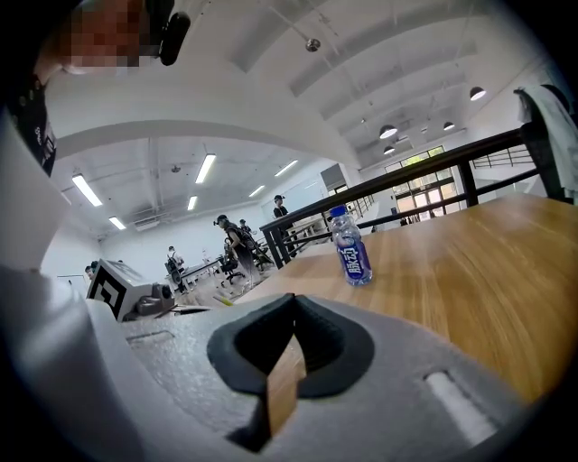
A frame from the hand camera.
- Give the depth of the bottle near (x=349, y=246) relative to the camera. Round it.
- 0.3 meters
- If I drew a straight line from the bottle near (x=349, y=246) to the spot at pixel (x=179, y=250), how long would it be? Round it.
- 6.5 meters
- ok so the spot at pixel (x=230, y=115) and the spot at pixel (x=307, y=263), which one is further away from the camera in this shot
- the spot at pixel (x=230, y=115)
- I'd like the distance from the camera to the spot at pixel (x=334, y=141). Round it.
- 3.7 meters
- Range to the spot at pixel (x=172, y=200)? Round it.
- 4.5 meters
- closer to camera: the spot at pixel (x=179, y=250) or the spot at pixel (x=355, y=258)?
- the spot at pixel (x=355, y=258)
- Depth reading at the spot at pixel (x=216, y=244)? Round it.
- 5.6 meters
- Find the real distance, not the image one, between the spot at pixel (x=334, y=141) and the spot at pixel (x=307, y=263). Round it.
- 4.3 meters
